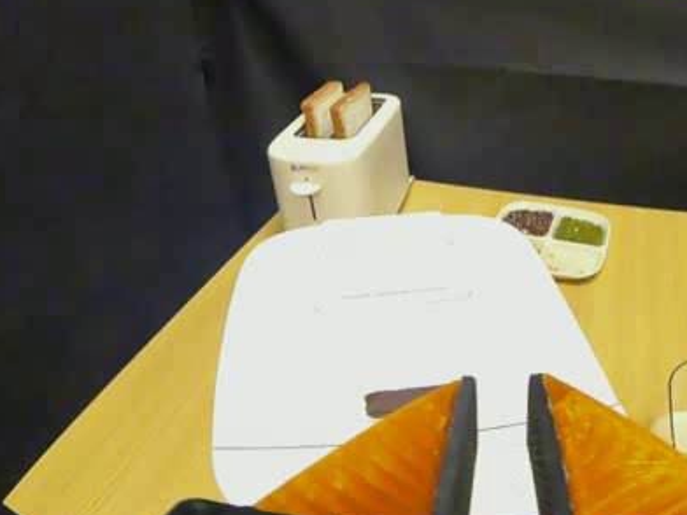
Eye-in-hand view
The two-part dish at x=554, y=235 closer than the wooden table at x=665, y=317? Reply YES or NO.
NO
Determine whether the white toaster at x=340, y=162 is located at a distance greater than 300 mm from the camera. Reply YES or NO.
YES
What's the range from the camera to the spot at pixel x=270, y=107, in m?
0.910 m
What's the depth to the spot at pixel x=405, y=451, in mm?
120 mm
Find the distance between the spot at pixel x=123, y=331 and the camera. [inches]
37.1 in
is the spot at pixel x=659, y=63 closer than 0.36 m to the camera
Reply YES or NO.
NO
